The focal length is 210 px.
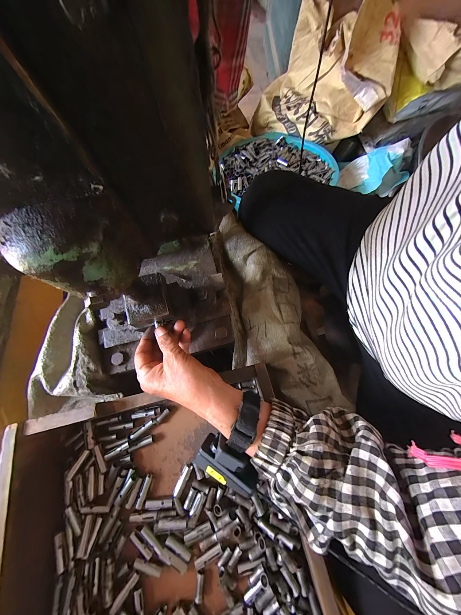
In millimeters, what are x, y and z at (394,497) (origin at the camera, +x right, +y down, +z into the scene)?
(136, 157, 174)

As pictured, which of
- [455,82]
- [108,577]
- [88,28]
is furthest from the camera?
[455,82]

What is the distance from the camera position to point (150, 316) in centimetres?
26.0

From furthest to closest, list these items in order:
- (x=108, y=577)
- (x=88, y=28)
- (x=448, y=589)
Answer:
1. (x=108, y=577)
2. (x=448, y=589)
3. (x=88, y=28)

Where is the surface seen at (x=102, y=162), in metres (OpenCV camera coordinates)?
(-0.062, -0.071, 0.100)

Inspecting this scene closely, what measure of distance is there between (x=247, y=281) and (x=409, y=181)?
257 millimetres

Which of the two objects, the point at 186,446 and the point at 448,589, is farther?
the point at 186,446

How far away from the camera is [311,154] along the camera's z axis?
25.82 inches

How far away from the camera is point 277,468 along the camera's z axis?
0.21m

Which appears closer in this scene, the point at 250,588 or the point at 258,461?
the point at 258,461

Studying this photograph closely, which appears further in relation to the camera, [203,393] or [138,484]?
[138,484]

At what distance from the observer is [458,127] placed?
18.9 cm

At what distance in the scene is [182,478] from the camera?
0.30 meters

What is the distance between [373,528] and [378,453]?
0.191ft

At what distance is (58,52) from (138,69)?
0.02m

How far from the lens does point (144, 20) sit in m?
0.06

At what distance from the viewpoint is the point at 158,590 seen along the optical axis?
267 mm

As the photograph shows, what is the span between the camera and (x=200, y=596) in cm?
25.5

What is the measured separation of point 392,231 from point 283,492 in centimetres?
32.1

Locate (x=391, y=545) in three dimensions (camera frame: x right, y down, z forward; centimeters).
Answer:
(13.5, 19.8, 17.5)

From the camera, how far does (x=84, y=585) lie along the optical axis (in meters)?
0.25

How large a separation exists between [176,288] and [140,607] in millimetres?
396

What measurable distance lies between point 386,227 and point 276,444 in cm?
29.6
